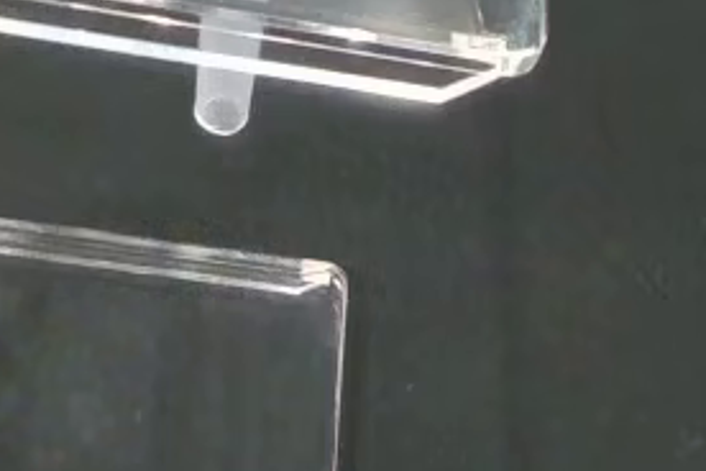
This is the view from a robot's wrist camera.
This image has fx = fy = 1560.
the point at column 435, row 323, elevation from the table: 0.0cm.
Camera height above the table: 34.0cm.
